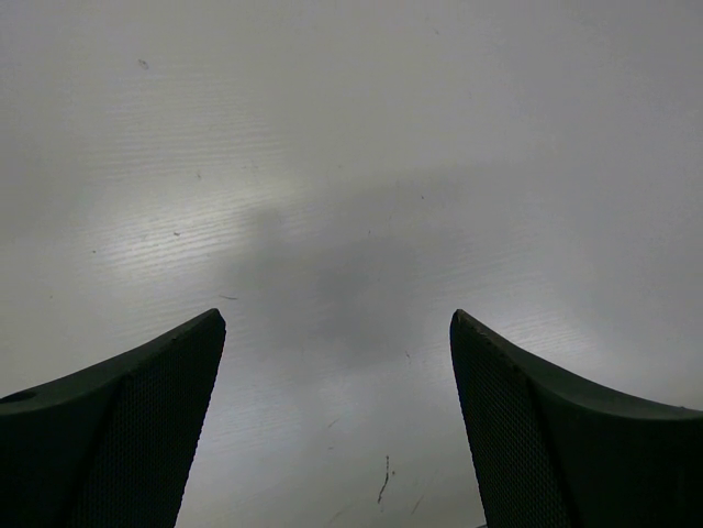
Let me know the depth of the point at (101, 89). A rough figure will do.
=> Looks like 29 cm.
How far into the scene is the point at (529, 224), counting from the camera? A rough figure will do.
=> Its depth is about 36 cm.
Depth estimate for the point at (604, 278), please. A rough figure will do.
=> It's roughly 38 cm from the lens.
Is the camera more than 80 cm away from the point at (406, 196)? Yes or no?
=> No.
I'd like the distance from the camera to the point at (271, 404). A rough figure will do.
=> 33 cm.
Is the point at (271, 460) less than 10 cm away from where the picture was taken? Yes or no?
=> No.
